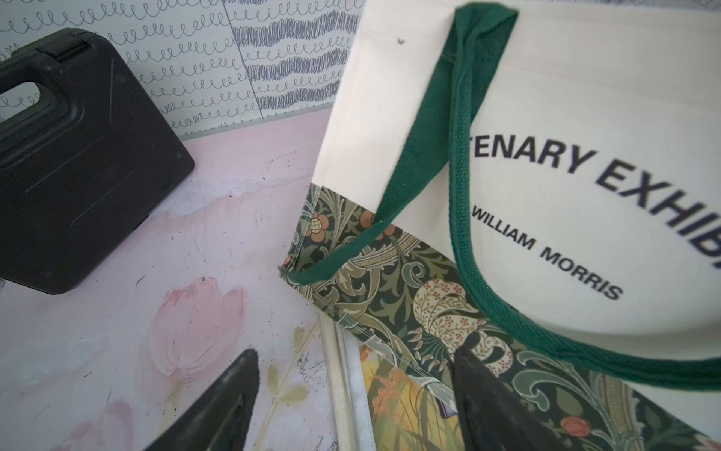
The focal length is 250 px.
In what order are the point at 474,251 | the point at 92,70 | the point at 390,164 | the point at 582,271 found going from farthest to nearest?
1. the point at 92,70
2. the point at 390,164
3. the point at 474,251
4. the point at 582,271

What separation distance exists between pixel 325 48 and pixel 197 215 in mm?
349

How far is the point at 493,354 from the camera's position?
0.192m

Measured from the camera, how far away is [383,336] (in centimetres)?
22.9

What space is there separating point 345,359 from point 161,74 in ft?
1.629

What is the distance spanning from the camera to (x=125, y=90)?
0.299 meters

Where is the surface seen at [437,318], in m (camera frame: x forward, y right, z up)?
(0.211, 0.068, -0.078)

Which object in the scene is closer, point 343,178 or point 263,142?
point 343,178

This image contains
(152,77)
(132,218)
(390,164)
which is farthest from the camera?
(152,77)

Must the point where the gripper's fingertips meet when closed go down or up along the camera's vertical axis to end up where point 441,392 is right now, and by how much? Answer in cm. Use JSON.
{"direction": "down", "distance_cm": 8.4}

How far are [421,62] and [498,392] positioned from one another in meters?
0.177

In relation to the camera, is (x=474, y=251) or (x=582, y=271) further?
(x=474, y=251)

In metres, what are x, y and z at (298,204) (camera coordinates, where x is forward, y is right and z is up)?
(0.387, -0.087, 0.021)

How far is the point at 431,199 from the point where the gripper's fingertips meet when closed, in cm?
13.5

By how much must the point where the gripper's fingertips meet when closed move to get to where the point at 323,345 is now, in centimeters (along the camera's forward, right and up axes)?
(18.7, -3.5, -8.1)

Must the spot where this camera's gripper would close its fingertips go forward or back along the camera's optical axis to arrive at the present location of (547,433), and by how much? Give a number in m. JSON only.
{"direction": "back", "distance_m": 0.035}

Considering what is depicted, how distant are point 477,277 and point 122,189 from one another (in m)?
0.422

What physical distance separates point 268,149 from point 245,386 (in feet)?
1.383

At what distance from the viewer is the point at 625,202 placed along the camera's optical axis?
0.408 ft

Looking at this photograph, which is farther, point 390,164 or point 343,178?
point 343,178

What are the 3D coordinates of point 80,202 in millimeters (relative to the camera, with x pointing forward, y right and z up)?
(293, -319, 18)

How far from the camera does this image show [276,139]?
46.5 cm

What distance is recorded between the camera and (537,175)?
0.147 m

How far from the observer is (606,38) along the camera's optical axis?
11.8 centimetres

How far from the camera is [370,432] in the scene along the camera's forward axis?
23.7 cm

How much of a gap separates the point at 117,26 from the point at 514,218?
544 millimetres

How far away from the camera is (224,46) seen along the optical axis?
413 mm
